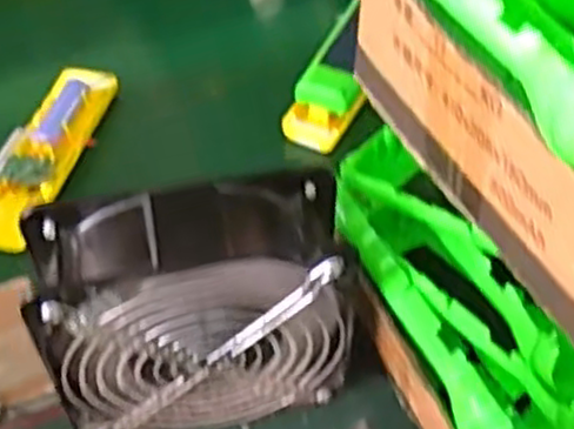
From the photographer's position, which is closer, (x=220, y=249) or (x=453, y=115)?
(x=453, y=115)

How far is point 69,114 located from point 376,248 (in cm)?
28.8

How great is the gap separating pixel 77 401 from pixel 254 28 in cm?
65.5

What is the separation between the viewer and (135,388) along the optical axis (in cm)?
41.2

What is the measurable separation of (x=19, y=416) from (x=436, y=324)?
0.818ft

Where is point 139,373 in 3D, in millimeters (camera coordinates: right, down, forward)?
(-71, 77, 406)

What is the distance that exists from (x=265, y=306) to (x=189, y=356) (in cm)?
4.8

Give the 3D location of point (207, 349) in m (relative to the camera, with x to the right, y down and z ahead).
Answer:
(-0.039, 0.066, 0.407)

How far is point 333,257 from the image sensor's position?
0.375 m

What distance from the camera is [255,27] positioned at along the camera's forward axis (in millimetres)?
986

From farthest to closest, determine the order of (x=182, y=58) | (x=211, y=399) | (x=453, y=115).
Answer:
(x=182, y=58)
(x=211, y=399)
(x=453, y=115)

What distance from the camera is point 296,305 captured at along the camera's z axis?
1.275 ft

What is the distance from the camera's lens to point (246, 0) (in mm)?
974

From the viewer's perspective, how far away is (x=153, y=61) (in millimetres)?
971

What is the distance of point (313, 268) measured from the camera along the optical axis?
37.4 cm

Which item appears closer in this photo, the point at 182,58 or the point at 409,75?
the point at 409,75

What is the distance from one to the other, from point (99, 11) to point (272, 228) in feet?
2.004

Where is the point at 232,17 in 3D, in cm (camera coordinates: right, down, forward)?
(-6.2, -22.7, 98.0)

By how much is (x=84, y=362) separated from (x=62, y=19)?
61.9cm

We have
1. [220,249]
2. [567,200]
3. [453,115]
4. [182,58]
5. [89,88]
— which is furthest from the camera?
[182,58]

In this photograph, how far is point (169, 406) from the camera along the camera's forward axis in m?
0.436

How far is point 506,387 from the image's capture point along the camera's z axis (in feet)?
1.239
